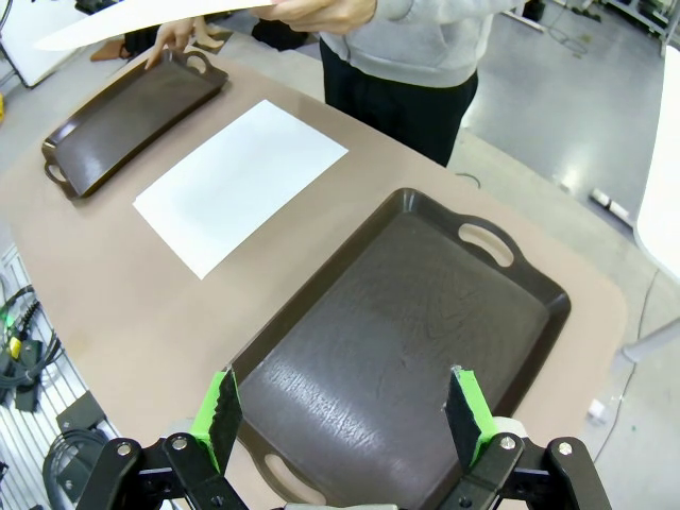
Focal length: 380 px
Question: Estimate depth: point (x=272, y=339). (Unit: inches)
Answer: about 17.6 inches

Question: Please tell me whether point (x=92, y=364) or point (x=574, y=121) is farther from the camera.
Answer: point (x=574, y=121)

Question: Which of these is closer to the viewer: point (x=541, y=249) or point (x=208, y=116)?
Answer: point (x=541, y=249)

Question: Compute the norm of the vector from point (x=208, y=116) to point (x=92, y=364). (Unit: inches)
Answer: about 18.8 inches

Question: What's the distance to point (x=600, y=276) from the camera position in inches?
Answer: about 19.0 inches

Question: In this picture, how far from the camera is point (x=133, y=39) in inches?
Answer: about 87.8 inches

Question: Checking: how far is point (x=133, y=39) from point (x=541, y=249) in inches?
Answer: about 119.8 inches

